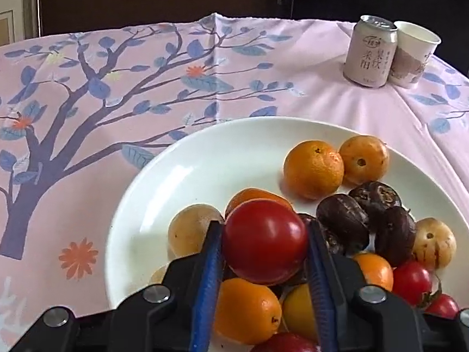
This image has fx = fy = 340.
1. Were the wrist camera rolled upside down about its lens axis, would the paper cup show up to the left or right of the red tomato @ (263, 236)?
left
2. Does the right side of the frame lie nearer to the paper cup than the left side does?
yes
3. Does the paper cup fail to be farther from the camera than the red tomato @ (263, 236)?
no
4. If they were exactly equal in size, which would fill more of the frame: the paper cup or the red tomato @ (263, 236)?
the red tomato
